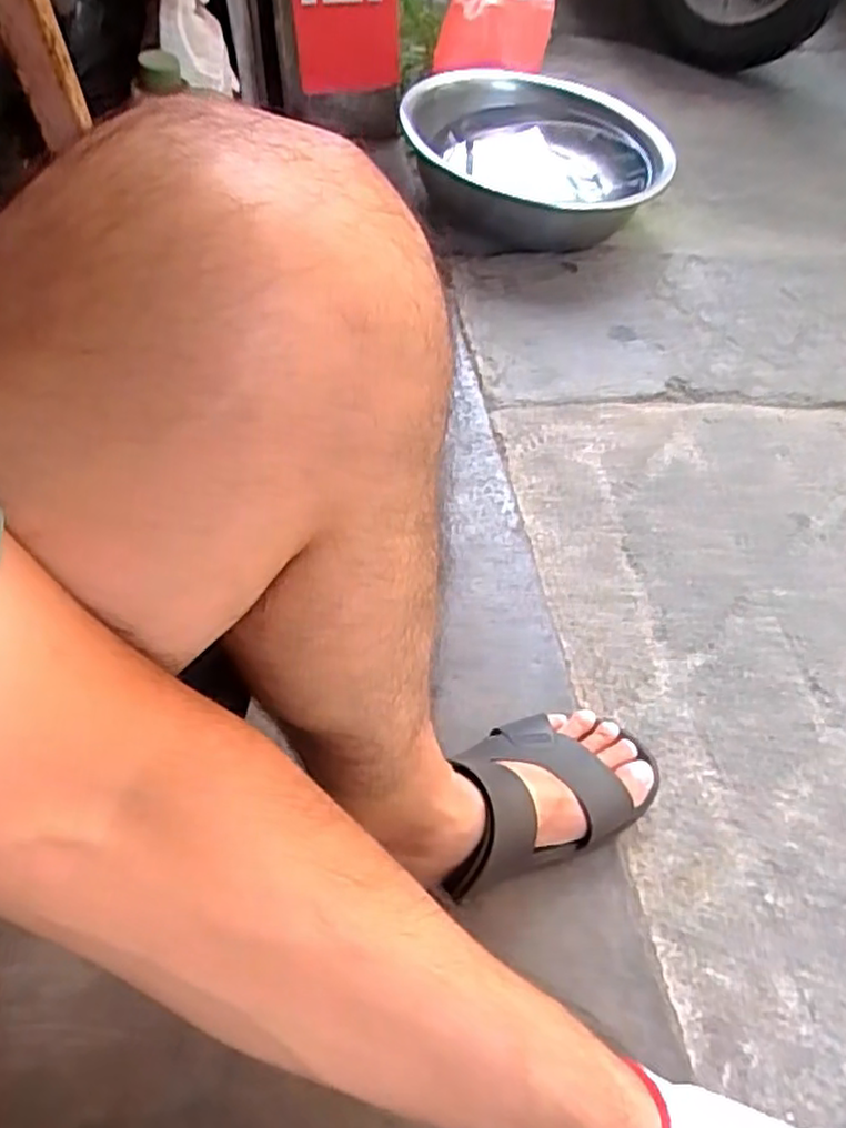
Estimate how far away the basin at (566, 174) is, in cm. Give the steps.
Edges: (416, 160), (677, 160)
True size ~ 34.2 cm
Size in pixels = 677 - 416 = 261 px
Focal length ~ 780 px
Distance from the camera = focal length * true size / size in pixels = 780 * 34.2 / 261 = 102.2 cm
